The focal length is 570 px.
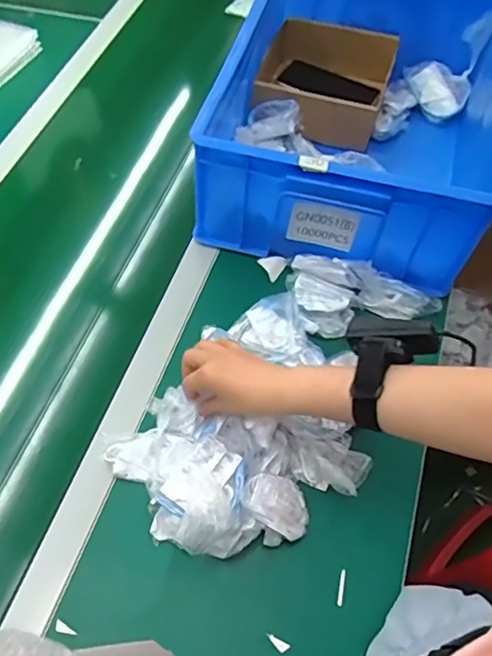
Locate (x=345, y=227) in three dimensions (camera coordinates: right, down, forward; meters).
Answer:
(0.115, -0.117, 0.707)

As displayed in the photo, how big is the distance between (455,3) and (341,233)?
16.14 inches

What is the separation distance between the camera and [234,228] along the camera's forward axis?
74.1 cm

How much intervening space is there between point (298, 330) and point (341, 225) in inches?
6.15

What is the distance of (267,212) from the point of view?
0.707 m

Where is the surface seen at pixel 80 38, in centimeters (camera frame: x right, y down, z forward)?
(-30.3, -52.2, 105.1)

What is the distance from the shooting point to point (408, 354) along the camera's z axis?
0.480 metres

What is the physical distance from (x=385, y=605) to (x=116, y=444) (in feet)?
0.995

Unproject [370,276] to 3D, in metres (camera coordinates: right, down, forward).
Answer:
(0.148, -0.060, 0.716)

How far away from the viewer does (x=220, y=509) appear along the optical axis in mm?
496

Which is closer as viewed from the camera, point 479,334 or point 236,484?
point 236,484

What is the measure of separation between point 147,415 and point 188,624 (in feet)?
0.717

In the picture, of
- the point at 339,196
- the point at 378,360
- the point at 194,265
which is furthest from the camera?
the point at 194,265

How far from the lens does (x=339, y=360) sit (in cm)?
61.7

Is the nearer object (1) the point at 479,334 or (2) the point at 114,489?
(2) the point at 114,489

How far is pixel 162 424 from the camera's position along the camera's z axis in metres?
0.572

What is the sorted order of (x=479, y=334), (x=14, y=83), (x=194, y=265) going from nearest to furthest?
(x=194, y=265)
(x=14, y=83)
(x=479, y=334)

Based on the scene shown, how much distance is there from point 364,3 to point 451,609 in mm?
836

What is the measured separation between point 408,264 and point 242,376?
1.087 feet

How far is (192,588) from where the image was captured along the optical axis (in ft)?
1.676

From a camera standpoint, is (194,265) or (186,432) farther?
(194,265)

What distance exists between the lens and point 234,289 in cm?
73.9

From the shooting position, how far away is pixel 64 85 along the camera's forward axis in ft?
2.959
